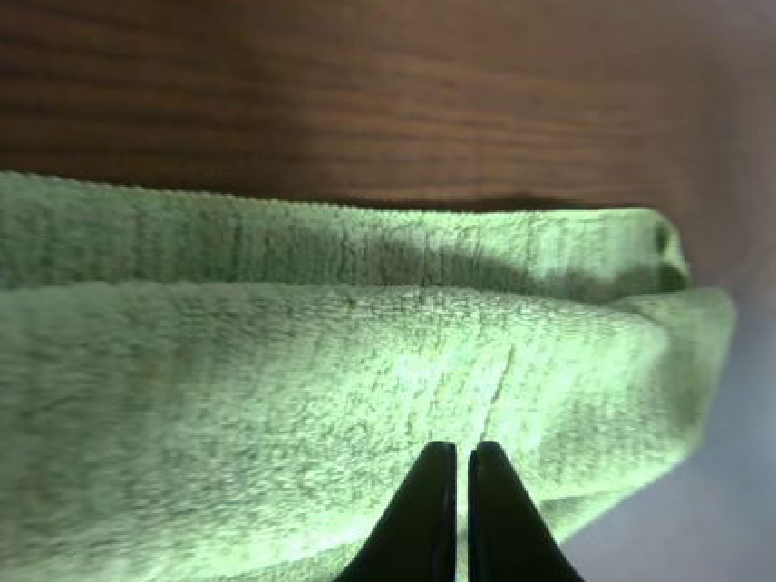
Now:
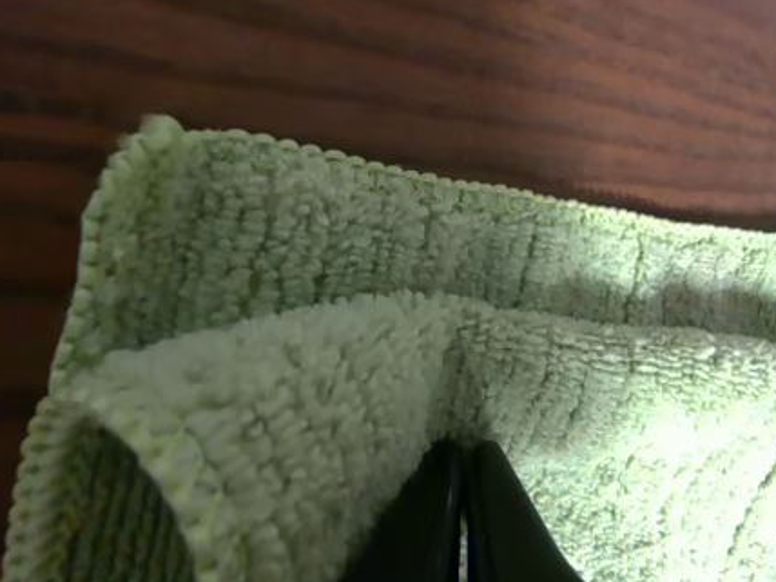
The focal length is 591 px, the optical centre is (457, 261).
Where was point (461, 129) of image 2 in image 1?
[167, 157]
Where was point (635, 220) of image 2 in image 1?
[338, 211]
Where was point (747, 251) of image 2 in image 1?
[461, 228]
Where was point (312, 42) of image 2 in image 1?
[28, 109]
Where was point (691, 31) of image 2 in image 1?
[377, 69]
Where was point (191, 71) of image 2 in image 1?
out of view
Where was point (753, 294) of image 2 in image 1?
[477, 262]
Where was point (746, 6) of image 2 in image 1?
[430, 45]
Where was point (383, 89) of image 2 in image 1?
[94, 135]
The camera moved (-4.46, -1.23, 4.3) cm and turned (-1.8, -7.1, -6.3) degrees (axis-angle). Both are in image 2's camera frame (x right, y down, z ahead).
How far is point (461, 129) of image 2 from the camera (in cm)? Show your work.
In image 1: (167, 157)
Lens distortion: small
Without the rotation = (167, 157) rotated by (1.8, 7.1, 6.3) degrees = (265, 117)
Parallax in x = 265 - 461 = -196 px
Pixels from centre = 265 - 457 = -192 px
Depth = (focal length * move right - pixels from centre * move ahead) / parallax = (591 * (-4.46) - (-192) * 4.3) / (-196) = (-2635.86 - (-825.6)) / (-196) = -1810.26 / (-196) = 9.2 cm
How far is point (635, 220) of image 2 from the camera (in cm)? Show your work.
In image 1: (338, 211)
Lens distortion: small
Without the rotation = (338, 211) rotated by (1.8, 7.1, 6.3) degrees = (419, 185)
Parallax in x = 419 - 635 = -216 px
Pixels from centre = 419 - 457 = -38 px
Depth = (focal length * move right - pixels from centre * move ahead) / parallax = (591 * (-4.46) - (-38) * 4.3) / (-216) = (-2635.86 - (-163.4)) / (-216) = -2472.46 / (-216) = 11.4 cm
